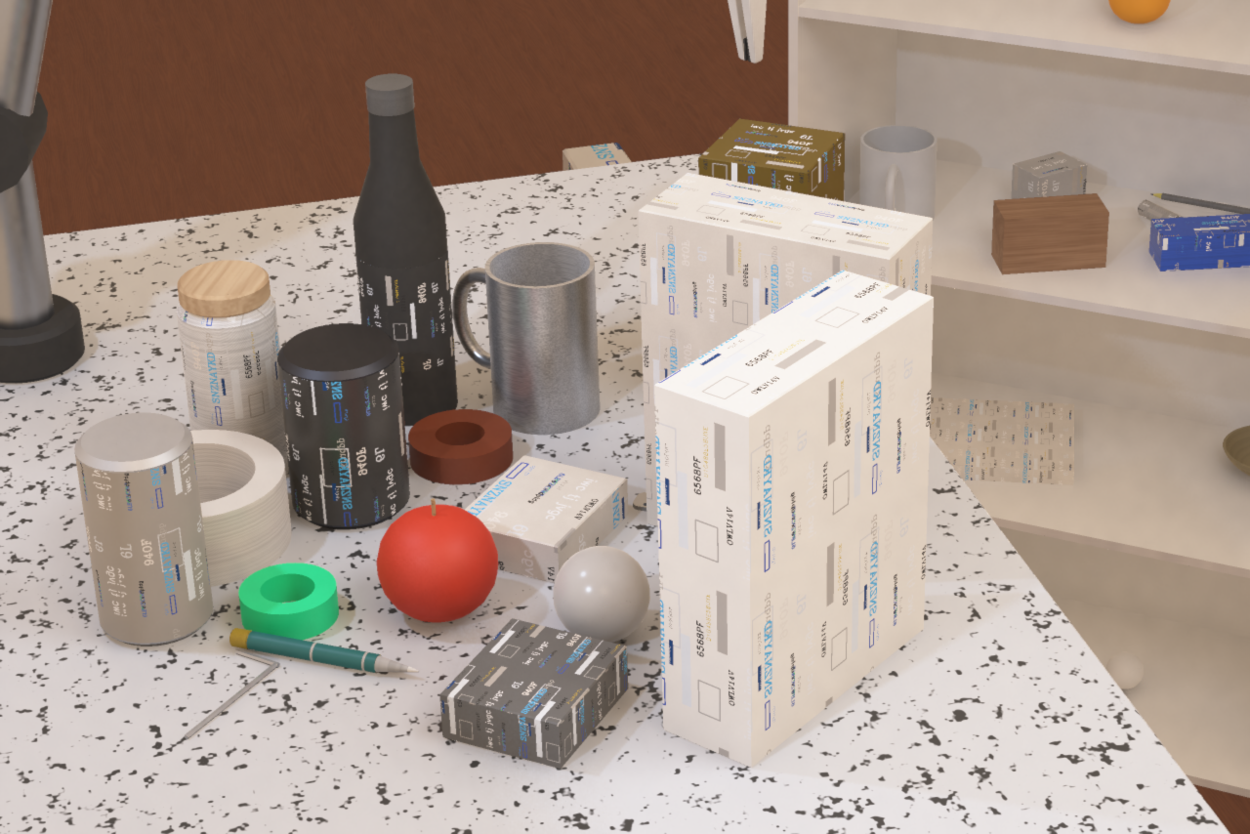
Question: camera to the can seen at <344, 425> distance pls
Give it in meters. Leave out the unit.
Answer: 1.6

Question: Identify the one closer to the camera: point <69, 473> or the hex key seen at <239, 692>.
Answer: hex key seen at <239, 692>

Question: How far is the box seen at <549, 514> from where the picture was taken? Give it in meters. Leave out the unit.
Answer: 1.6

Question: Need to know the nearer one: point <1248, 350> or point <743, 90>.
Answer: point <1248, 350>

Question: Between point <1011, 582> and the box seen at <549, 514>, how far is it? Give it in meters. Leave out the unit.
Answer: 0.3

